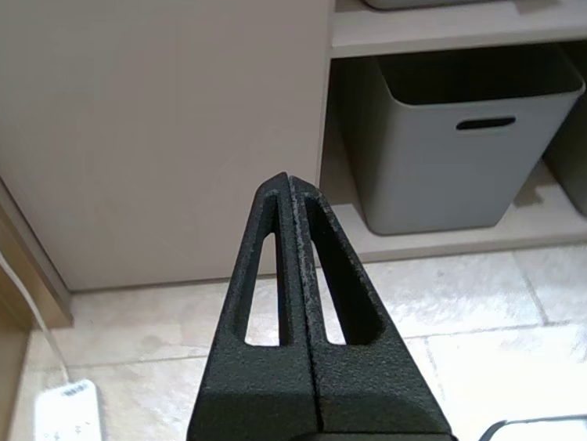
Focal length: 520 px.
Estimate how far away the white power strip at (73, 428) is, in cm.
76.8
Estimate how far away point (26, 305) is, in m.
0.828
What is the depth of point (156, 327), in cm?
87.2
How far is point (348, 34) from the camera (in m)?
0.586
